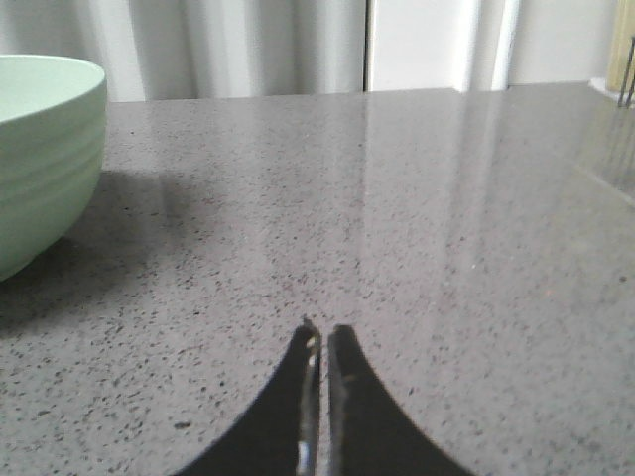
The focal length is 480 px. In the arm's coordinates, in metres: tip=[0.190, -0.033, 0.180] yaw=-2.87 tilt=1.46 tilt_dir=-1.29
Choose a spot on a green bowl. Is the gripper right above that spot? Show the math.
Green bowl: at (40, 150)
Going straight down, the gripper lands: below the image
Error right in the image ≈ -0.120 m
Error up in the image ≈ 0.117 m
Image right, in the arm's axes = (cos(yaw), sin(yaw)) = (cos(-2.87), sin(-2.87)) = (-0.963, -0.268)
Image up, in the arm's axes = (-sin(yaw), cos(yaw)) = (0.268, -0.963)
Move = error right × image right + error up × image up = -0.120 × (-0.963, -0.268) + 0.117 × (0.268, -0.963) = (0.147, -0.081) m
New position = tip + move = (0.190, -0.033) + (0.147, -0.081) = (0.337, -0.114) m
Distance to move = √(0.147² + (-0.081)²) = 0.168 m
Lined up (within 0.02 m)? 0.168 ≥ 0.02, so no
